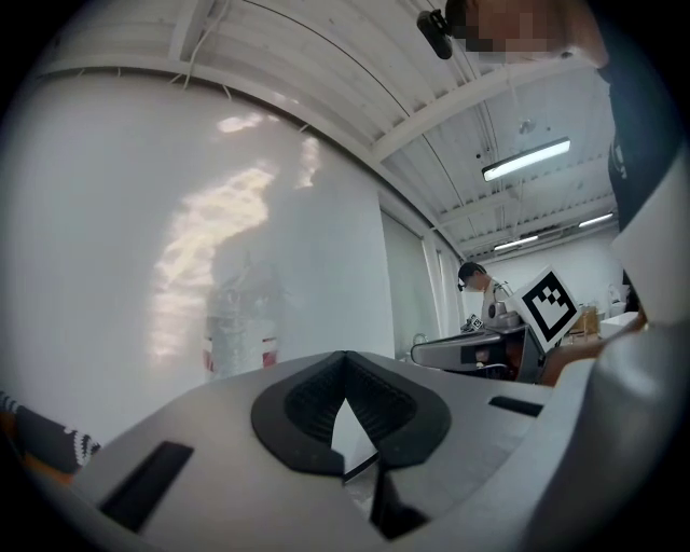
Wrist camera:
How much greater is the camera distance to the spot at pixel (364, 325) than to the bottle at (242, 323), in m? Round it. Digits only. 0.67
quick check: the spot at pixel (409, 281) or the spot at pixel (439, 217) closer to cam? spot at pixel (409, 281)
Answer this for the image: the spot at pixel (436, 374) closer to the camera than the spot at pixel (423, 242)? yep
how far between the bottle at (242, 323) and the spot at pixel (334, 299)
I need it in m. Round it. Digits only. 0.60
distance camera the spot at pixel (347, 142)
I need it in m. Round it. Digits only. 1.25
